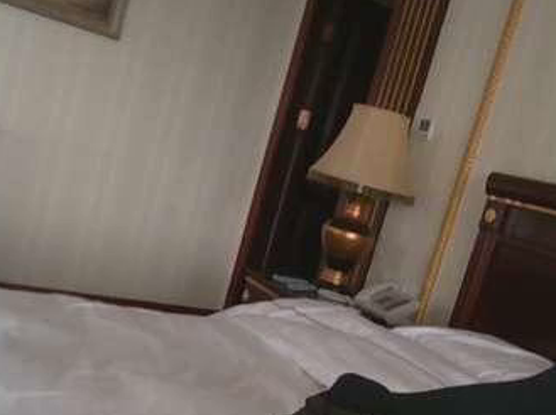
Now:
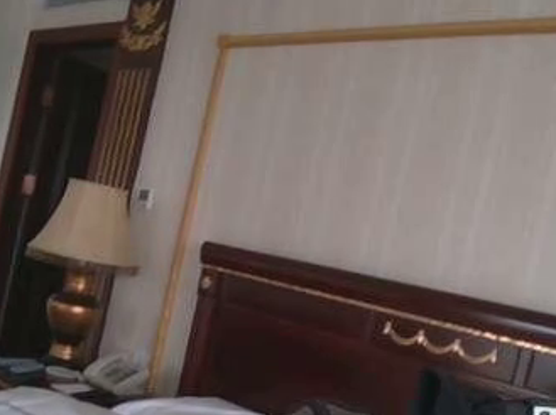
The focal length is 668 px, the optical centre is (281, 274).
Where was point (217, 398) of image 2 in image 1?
[492, 336]
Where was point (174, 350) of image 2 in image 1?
[448, 283]
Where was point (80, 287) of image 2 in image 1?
[355, 214]
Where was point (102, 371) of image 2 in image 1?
[372, 298]
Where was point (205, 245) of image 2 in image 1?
[492, 176]
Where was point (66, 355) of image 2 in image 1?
[336, 280]
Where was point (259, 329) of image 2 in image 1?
[548, 268]
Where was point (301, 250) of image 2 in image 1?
out of view
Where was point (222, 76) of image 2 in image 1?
out of view
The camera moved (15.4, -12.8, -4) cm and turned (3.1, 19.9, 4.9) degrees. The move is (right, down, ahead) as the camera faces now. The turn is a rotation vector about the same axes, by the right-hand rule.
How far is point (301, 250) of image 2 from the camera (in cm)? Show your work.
In image 1: out of view, so can't triangulate
Estimated depth ≈ 224.4 cm
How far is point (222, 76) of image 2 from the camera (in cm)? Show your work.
In image 1: out of view, so can't triangulate
Estimated depth ≈ 258.8 cm
